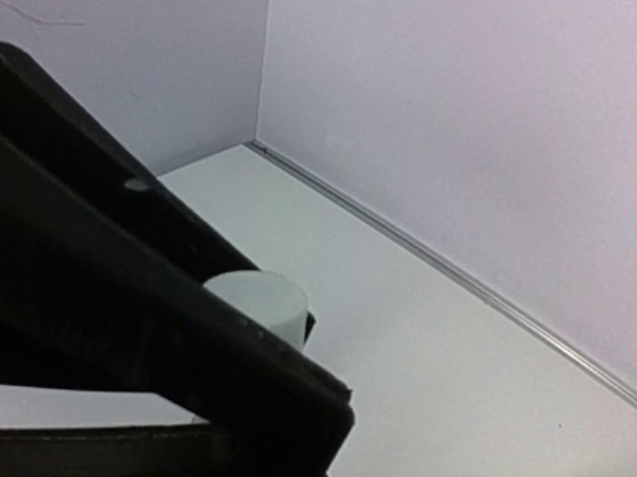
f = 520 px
Q: Is the point at x=244, y=391 in front of the point at x=572, y=83, as seen from the camera?
A. No
B. Yes
A: B
Q: Depth reading at the point at x=151, y=103?
A. 49.0cm
B. 70.4cm
C. 34.2cm
A: B
Q: Check if the point at x=288, y=446 is closer to camera than the point at x=586, y=462.
A. Yes
B. No
A: A
